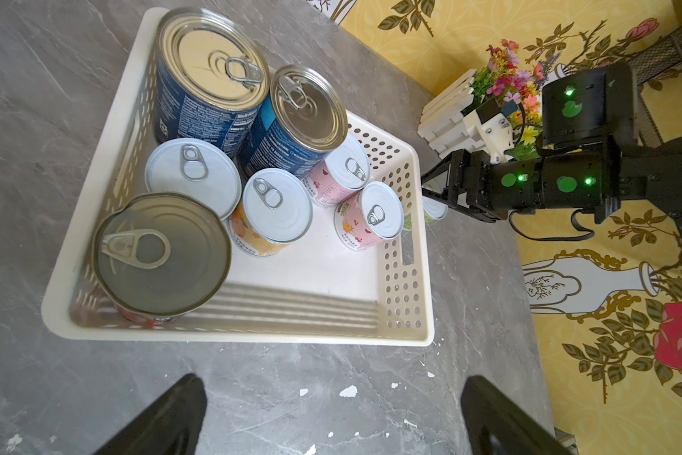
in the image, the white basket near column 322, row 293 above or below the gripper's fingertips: Above.
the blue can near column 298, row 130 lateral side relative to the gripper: Left.
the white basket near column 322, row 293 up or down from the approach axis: Down.
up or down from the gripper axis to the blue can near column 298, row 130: Up.
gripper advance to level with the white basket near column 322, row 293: 22 centimeters.
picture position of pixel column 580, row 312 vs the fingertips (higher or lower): Higher.
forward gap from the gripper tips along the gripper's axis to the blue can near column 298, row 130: 20 centimeters.
